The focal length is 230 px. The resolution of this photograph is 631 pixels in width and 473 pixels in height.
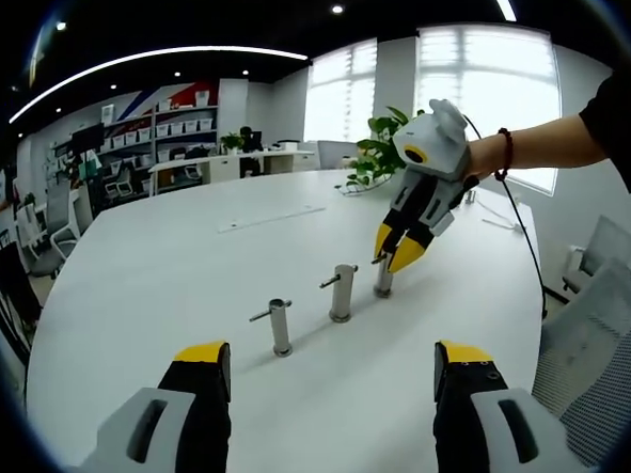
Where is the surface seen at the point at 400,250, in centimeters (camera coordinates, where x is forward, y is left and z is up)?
(24.1, -9.6, -1.5)

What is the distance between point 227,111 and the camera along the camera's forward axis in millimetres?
4648

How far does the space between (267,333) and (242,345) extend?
30mm

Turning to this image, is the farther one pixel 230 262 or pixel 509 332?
pixel 230 262

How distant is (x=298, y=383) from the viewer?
16.7cm

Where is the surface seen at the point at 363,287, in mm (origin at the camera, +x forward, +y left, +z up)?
(300, -66, -70)

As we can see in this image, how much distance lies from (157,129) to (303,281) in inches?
216.70

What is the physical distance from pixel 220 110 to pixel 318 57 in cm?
260.5

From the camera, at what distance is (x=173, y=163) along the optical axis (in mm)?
2564

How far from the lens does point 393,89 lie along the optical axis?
7.932 feet

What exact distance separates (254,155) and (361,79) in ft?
6.819

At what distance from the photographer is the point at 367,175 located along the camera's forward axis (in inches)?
31.57

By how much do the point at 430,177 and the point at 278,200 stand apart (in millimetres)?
522

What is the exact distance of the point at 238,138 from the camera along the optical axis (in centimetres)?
315.0

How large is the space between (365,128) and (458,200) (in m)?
3.340

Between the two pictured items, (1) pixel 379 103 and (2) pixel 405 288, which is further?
(1) pixel 379 103

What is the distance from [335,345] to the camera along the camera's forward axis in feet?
0.688

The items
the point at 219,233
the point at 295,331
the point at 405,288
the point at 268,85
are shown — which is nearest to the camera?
the point at 295,331

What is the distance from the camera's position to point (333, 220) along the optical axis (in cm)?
53.9

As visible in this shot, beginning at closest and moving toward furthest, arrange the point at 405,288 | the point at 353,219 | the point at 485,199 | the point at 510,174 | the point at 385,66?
the point at 405,288, the point at 353,219, the point at 485,199, the point at 510,174, the point at 385,66

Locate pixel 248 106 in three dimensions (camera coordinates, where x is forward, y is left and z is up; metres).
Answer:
(4.990, 1.774, 3.381)

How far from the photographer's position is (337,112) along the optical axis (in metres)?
3.520

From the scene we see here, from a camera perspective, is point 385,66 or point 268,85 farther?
point 268,85
